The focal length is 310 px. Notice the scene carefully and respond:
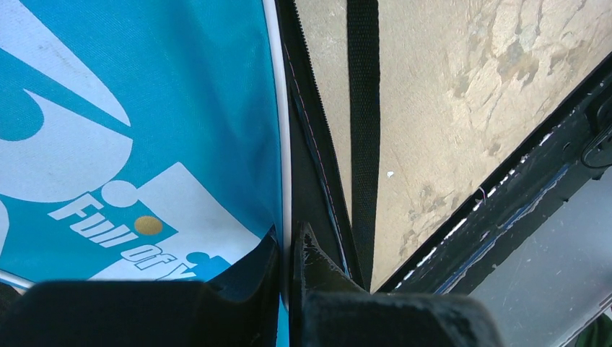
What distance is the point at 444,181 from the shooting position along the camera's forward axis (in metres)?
0.262

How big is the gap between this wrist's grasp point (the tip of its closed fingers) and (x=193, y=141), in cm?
7.8

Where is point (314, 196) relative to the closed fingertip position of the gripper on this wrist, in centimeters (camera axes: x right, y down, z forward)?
(1.0, -1.1, 7.3)

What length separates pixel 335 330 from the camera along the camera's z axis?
3.1 centimetres

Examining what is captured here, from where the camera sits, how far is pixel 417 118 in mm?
219

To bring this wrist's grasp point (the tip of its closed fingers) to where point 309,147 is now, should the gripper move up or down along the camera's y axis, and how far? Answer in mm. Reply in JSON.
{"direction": "up", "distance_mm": 44}

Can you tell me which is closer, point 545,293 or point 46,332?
point 46,332

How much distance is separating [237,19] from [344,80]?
0.226 feet

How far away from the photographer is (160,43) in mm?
145

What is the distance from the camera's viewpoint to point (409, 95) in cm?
20.8

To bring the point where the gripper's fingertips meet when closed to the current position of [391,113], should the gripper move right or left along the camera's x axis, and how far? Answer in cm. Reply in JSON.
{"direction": "right", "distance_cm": 6.2}

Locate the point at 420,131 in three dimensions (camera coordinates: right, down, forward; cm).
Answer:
(8.0, -3.3, 22.7)

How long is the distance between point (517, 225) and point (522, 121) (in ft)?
0.414

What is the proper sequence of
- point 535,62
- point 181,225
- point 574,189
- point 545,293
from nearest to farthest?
point 181,225 < point 535,62 < point 574,189 < point 545,293

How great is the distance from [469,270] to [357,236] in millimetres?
169

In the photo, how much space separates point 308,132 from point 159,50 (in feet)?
0.297

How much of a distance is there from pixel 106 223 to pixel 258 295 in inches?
6.08

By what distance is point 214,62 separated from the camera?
0.157m

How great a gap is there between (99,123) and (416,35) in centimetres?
18.5

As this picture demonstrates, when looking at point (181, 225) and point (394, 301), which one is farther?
point (181, 225)

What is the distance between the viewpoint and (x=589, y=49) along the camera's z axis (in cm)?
25.6

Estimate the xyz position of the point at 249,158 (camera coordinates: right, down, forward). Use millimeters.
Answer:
(-37, -11, 186)

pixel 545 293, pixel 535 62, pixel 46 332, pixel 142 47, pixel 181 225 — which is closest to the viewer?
pixel 46 332

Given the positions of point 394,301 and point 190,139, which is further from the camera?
point 190,139

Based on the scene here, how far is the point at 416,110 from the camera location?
0.216 m

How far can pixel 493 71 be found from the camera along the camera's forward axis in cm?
22.7

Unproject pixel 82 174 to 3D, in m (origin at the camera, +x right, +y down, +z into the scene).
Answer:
(-0.122, -0.001, 0.163)
